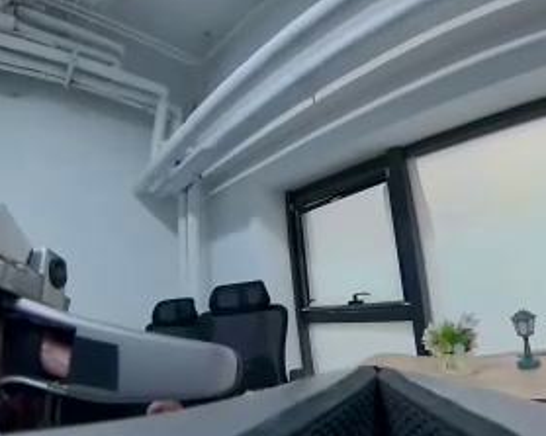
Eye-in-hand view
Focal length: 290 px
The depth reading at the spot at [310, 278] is seven feet.
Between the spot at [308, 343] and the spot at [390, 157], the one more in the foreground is the spot at [390, 157].
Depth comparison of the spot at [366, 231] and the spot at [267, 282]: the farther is the spot at [267, 282].
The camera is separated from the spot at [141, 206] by nine feet.
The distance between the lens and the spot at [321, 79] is four feet.
